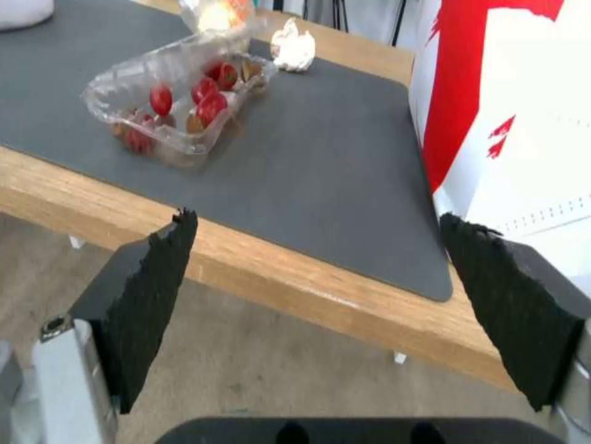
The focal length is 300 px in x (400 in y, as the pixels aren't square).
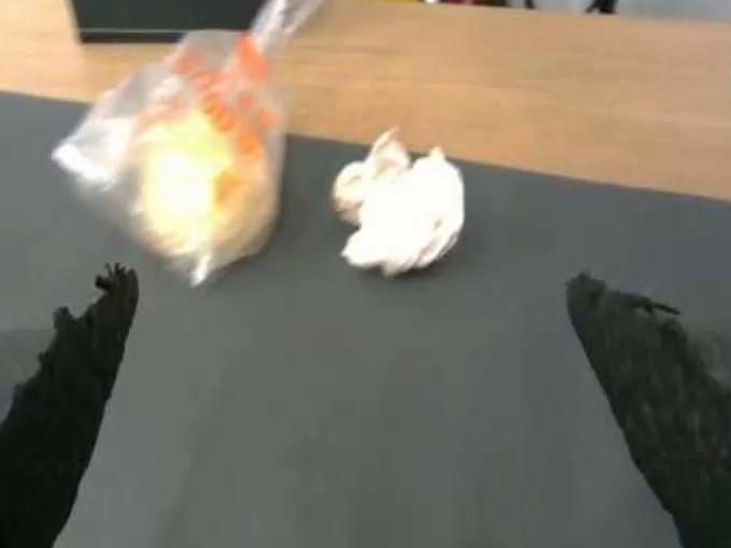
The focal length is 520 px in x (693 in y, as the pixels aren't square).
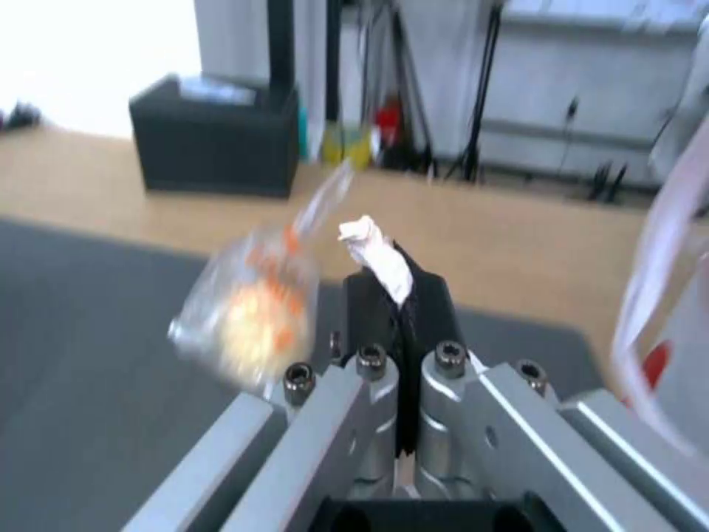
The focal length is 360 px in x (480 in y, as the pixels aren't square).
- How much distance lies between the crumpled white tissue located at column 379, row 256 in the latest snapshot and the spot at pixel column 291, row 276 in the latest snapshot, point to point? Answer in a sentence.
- A string stretched from the crumpled white tissue located at column 379, row 256 in the latest snapshot to the spot at pixel column 291, row 276 in the latest snapshot would measure 0.175 meters.
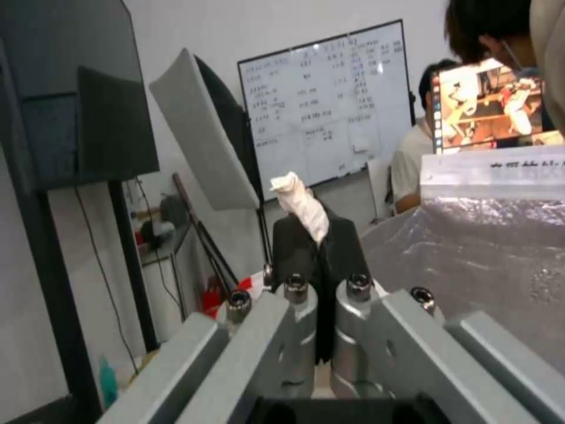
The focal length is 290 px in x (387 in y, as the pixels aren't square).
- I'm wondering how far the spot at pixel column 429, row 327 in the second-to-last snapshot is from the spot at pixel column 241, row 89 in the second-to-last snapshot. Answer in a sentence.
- A string stretched from the spot at pixel column 241, row 89 in the second-to-last snapshot to the spot at pixel column 429, row 327 in the second-to-last snapshot would measure 0.488 meters.
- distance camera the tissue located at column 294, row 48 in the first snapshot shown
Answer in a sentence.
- The depth of the tissue located at column 294, row 48 in the first snapshot shown is 0.444 meters.
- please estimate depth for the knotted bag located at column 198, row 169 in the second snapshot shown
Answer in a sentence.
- From the lens, the knotted bag located at column 198, row 169 in the second snapshot shown is about 0.256 meters away.
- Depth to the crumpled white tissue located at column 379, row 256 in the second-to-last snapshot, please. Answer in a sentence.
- The camera depth at the crumpled white tissue located at column 379, row 256 in the second-to-last snapshot is 0.123 meters.
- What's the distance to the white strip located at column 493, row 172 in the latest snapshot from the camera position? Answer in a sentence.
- The depth of the white strip located at column 493, row 172 in the latest snapshot is 0.239 meters.
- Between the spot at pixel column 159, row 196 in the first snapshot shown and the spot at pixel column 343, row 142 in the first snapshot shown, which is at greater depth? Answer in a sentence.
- When the spot at pixel column 159, row 196 in the first snapshot shown and the spot at pixel column 343, row 142 in the first snapshot shown are compared by camera distance, the farther is the spot at pixel column 343, row 142 in the first snapshot shown.
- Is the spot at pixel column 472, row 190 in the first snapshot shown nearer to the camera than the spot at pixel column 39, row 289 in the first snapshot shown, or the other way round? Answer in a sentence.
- Out of the spot at pixel column 39, row 289 in the first snapshot shown and the spot at pixel column 472, row 190 in the first snapshot shown, closest to the camera is the spot at pixel column 472, row 190 in the first snapshot shown.
